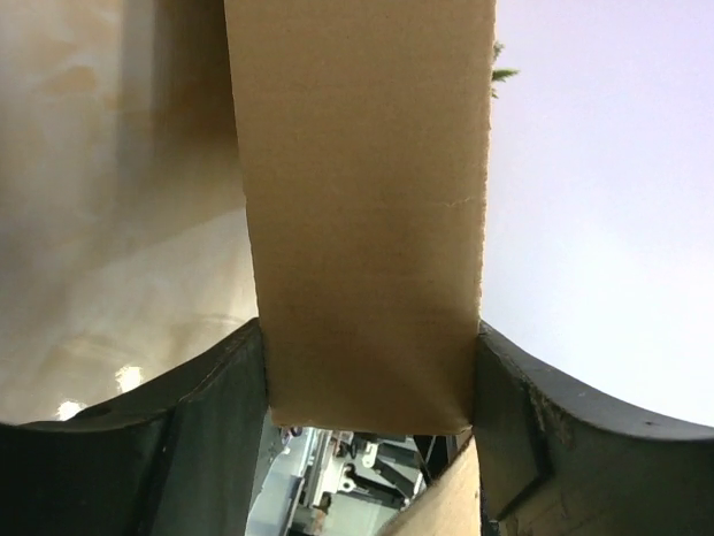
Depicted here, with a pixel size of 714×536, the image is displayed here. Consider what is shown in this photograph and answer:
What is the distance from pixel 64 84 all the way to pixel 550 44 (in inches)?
32.06

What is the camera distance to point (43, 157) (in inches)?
3.93

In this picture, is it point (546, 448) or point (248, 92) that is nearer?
point (546, 448)

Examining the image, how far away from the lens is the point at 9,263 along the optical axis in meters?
0.099

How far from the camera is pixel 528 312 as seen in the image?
0.808 m

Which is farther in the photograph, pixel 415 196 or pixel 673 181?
pixel 673 181

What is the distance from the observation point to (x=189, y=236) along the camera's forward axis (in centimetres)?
18.2

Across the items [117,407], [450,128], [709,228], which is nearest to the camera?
[117,407]

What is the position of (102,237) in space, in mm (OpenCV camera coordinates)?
(-72, -9, 128)

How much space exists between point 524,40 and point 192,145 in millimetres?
748

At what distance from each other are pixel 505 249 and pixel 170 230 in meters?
0.716

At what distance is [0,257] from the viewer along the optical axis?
0.315 feet

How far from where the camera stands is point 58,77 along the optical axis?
0.099 m

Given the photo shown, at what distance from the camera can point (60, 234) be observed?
0.112 metres

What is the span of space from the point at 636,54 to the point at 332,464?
1366 mm

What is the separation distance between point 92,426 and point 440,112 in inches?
3.69

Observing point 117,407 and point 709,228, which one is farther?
point 709,228

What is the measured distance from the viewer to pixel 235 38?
10.7 cm

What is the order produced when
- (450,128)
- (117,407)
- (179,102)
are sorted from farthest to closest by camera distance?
(179,102)
(450,128)
(117,407)

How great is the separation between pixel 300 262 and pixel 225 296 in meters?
0.137

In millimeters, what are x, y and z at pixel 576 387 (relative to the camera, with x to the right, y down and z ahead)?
(43, 23, 86)

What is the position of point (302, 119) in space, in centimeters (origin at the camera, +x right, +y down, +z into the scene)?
(-1.3, -3.7, 11.2)

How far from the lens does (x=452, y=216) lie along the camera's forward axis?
0.376ft
